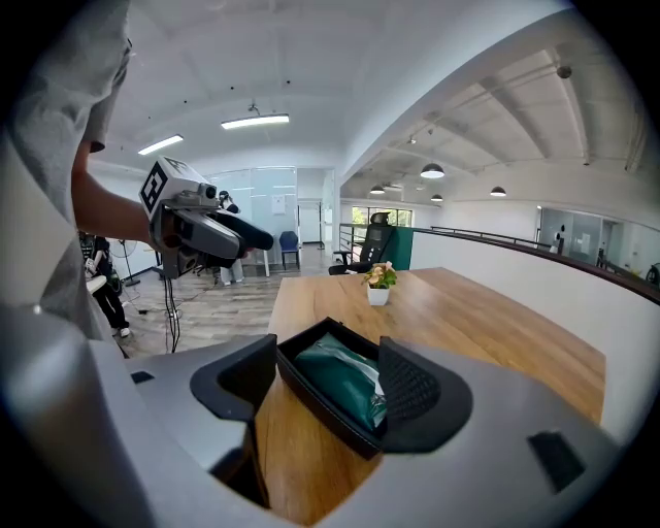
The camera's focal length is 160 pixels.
Am I right that the box located at (330, 392) is closer to the camera than the surface at (347, 147), or not?
Yes
What's the camera's distance to the surface at (226, 134)?
2.79 metres
Going by depth from the camera, is the surface at (258, 204) the nearer one relative to the surface at (362, 141)?
No
How much distance separates the camera from the surface at (242, 173)?
3.24 metres
Need the farther of the surface at (228, 143) and the surface at (410, 348) from the camera.
The surface at (228, 143)
The box located at (330, 392) from the surface at (410, 348), distance?
0.17 metres
